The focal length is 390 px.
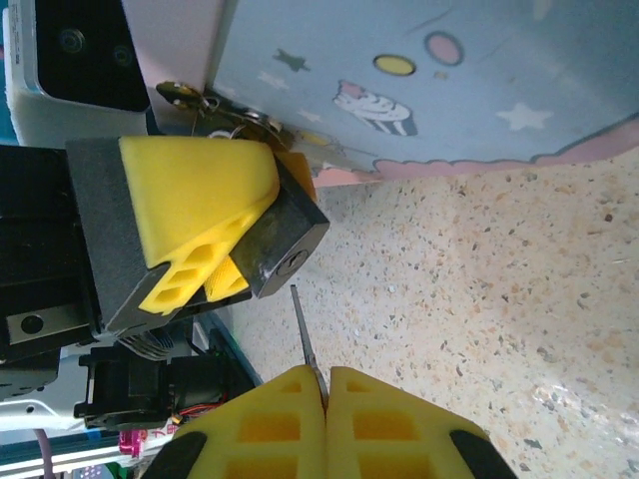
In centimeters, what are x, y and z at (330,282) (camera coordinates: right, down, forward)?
(0.6, 2.5, 24.8)

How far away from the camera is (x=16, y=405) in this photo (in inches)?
13.44

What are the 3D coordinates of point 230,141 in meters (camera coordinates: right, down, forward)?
(-0.023, -0.026, 0.099)

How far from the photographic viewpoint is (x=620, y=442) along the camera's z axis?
0.099 m

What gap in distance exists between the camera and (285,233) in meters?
0.102

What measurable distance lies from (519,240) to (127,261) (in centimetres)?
11.9

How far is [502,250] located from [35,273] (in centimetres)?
15.3

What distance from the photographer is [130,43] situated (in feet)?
0.494

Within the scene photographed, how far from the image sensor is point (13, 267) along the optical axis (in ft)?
0.385

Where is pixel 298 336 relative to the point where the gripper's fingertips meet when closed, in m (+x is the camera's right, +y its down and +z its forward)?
(-0.018, 0.034, 0.197)

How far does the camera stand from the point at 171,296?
0.394ft

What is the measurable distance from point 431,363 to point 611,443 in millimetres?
68

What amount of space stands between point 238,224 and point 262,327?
0.281 metres

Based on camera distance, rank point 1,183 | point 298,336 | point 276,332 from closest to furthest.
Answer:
point 1,183
point 298,336
point 276,332

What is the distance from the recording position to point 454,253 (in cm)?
15.4

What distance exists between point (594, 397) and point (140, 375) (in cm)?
39.7

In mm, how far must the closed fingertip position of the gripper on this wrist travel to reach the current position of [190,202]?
56

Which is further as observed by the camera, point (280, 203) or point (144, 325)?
point (144, 325)

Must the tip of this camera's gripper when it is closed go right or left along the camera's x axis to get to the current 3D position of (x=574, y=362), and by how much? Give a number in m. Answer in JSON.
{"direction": "right", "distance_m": 0.071}

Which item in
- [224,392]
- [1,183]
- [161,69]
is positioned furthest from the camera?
[224,392]

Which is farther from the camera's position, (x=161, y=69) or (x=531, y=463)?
(x=531, y=463)

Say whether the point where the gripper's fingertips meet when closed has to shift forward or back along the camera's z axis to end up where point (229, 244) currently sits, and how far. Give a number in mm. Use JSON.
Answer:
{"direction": "forward", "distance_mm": 17}

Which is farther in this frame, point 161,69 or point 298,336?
point 298,336

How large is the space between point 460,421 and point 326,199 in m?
0.202

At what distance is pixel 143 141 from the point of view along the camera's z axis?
0.096m

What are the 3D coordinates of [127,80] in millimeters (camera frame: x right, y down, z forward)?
(-76, -65, 153)

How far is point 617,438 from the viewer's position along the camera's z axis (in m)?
0.100
